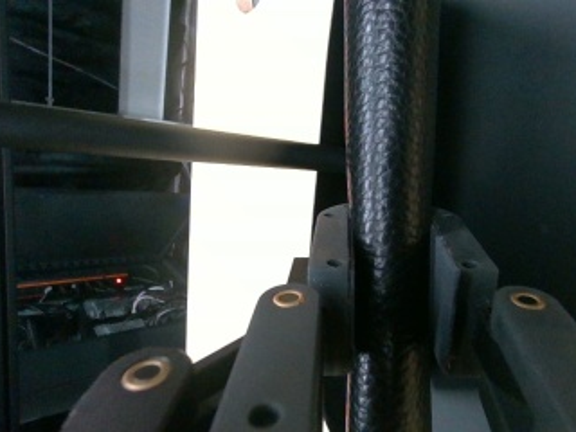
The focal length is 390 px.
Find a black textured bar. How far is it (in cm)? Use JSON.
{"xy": [391, 27], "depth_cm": 8.5}
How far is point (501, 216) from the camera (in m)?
0.159
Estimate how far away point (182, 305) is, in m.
1.527
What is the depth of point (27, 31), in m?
1.253
